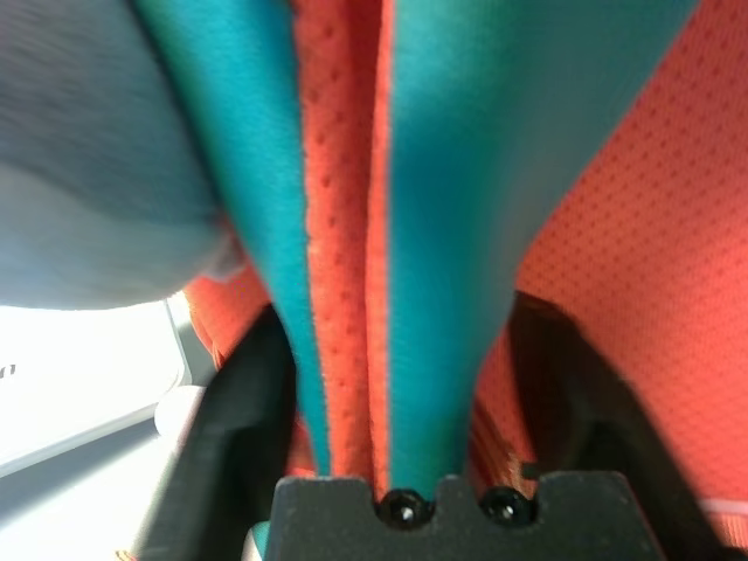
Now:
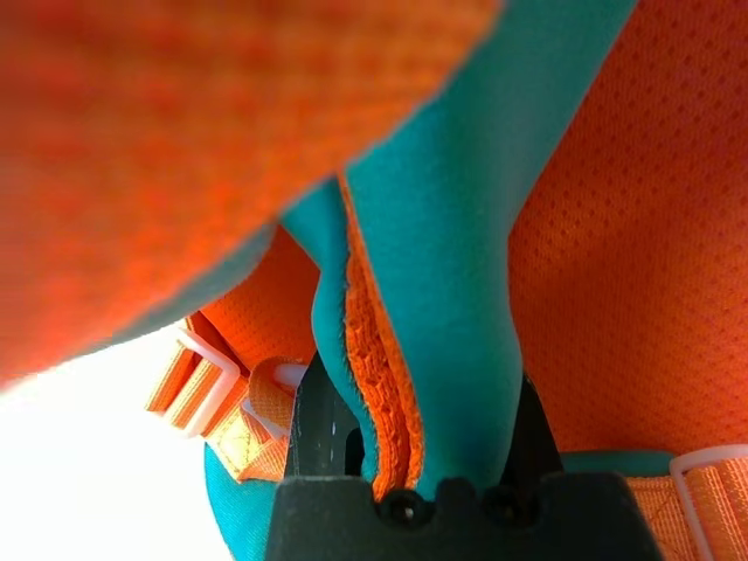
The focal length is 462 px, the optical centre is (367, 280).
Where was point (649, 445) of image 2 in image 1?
out of view
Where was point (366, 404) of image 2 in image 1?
moved
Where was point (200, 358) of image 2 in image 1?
out of view
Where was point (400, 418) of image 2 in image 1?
moved
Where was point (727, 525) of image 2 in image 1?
out of view
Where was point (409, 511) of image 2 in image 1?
on the gripper
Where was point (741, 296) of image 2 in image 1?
out of view
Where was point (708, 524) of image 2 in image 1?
out of view
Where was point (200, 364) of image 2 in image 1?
out of view
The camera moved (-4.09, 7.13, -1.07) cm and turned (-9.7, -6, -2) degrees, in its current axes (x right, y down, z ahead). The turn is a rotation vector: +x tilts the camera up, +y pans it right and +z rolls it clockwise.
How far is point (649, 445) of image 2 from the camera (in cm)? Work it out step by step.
Match in image 1: out of view, so can't triangulate
Depth by eye ≈ 12.1 cm
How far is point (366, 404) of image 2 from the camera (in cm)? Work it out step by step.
Match in image 1: it moved, so can't triangulate
Depth by eye ≈ 8.2 cm
